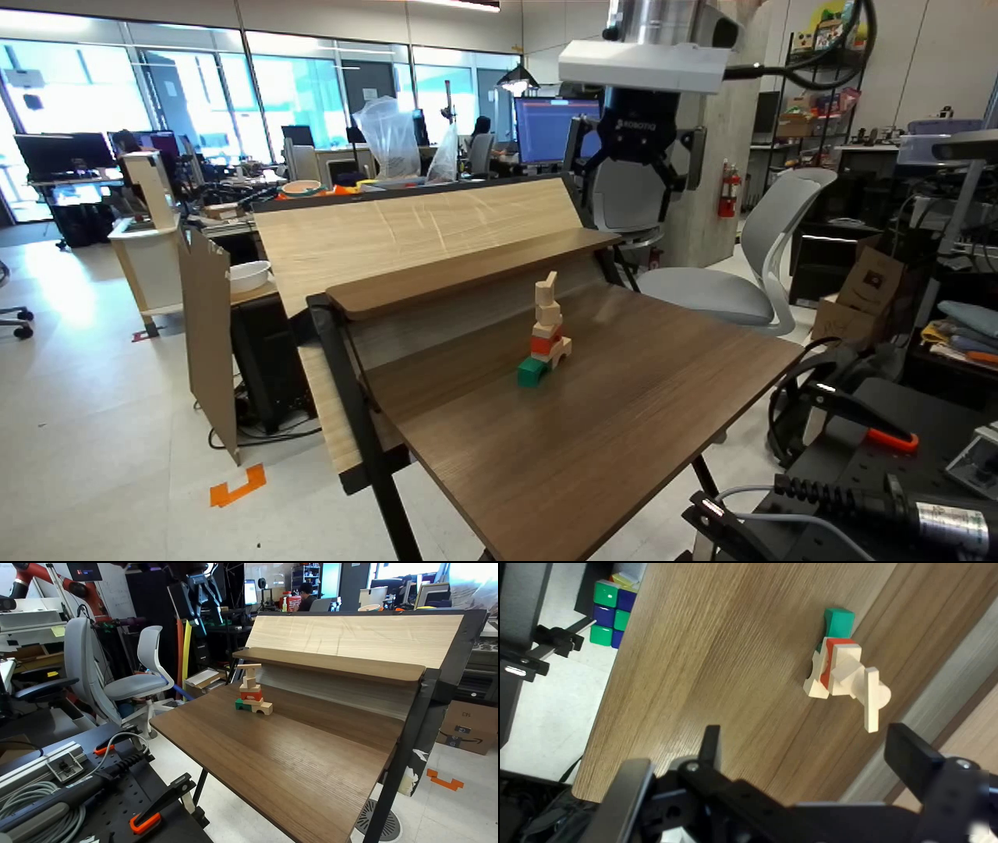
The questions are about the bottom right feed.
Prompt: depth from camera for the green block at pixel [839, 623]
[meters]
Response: 0.391 m

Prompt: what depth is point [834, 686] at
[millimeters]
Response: 361 mm

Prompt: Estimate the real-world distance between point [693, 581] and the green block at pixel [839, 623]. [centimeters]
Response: 19.0 cm

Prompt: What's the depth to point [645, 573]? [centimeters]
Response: 36.1 cm

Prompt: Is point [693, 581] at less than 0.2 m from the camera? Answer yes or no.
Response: no

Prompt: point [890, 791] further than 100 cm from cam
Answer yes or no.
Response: no

